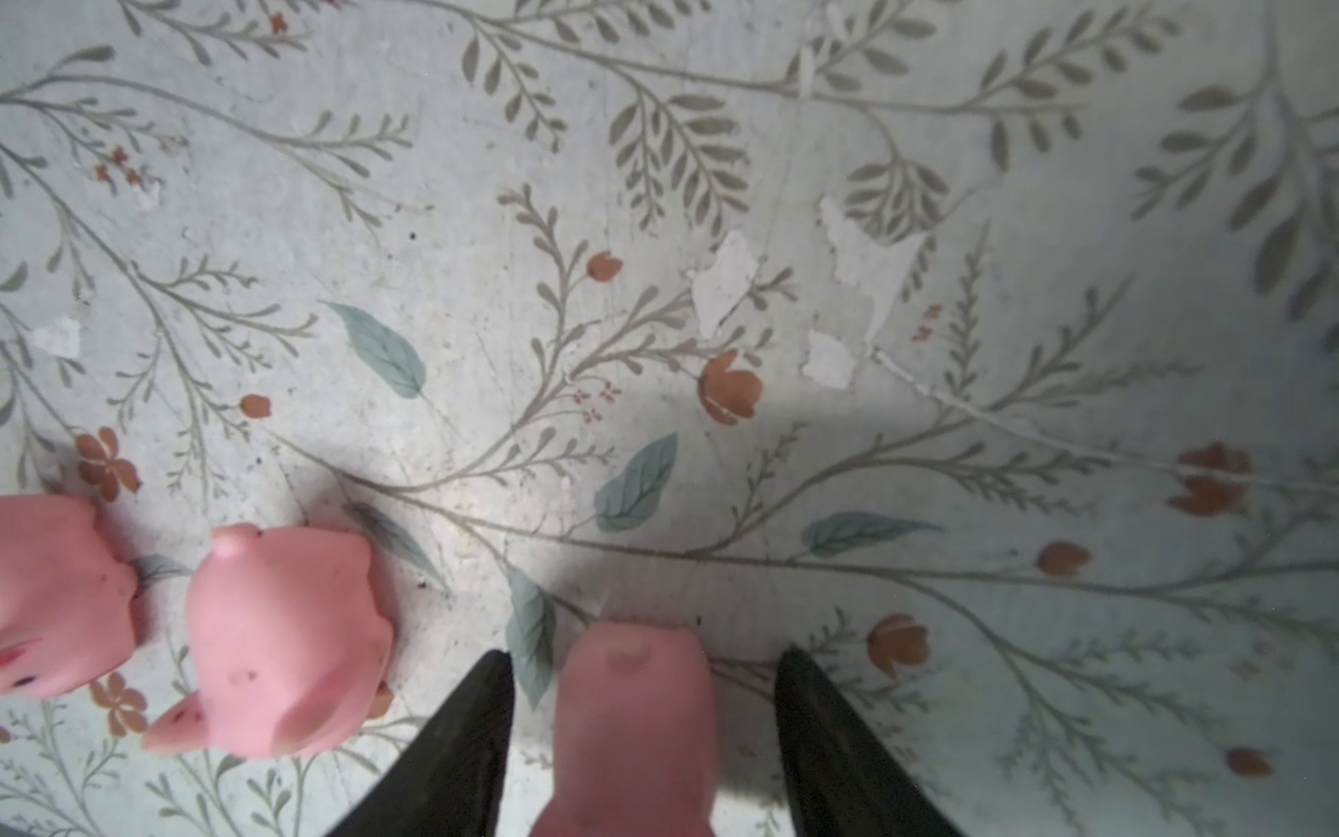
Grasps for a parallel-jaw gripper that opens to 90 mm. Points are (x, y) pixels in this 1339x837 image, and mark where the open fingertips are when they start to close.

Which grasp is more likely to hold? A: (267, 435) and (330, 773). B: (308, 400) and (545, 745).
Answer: A

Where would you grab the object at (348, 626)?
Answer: [[190, 465], [428, 778]]

